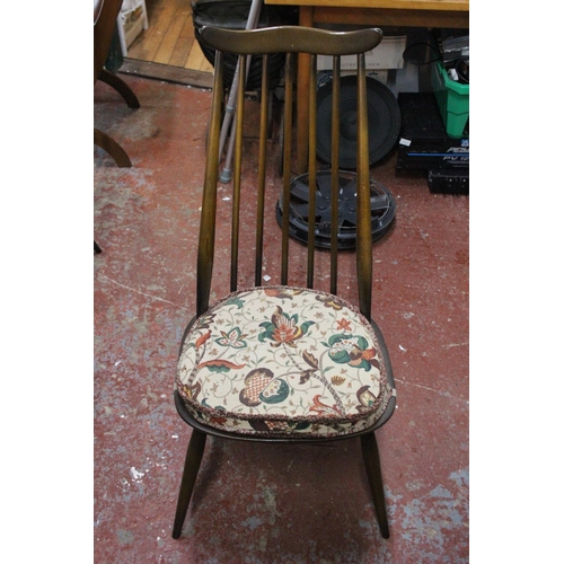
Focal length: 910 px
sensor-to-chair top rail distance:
1.84 m.
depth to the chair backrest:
1.90 m.
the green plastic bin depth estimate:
2.83 m.
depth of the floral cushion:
1.81 m.
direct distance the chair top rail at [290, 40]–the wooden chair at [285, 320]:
0.57 m.
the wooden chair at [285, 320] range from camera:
1.90 m.
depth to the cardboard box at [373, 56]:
3.03 m.
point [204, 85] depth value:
3.61 m.
